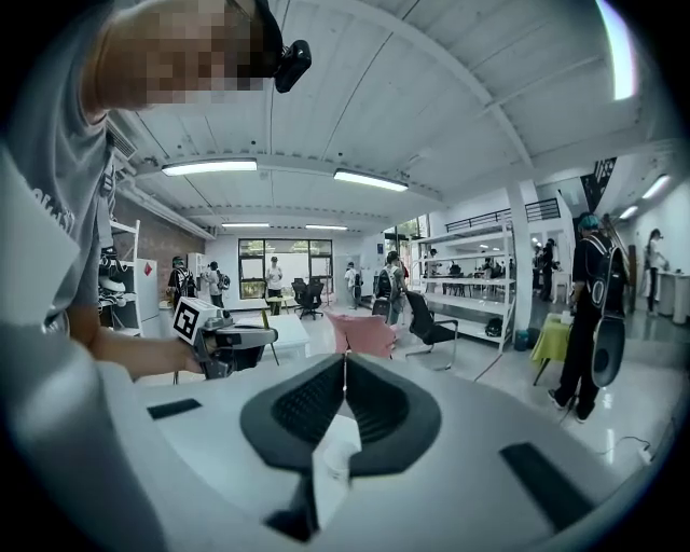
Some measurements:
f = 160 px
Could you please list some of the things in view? People, chairs, tables, shelves, ceiling lights, windows
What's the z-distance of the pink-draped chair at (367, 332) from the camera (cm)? 136
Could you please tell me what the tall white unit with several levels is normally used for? It is a shelving unit, normally used for storing or displaying things.
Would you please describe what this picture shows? A fisheye view of a bright, white-walled indoor workspace shows a person close to the camera on the left, with other people, furniture and shelves in the background.
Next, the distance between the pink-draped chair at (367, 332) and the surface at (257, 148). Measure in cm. 251
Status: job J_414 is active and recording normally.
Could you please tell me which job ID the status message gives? The status message gives the job ID J_414.
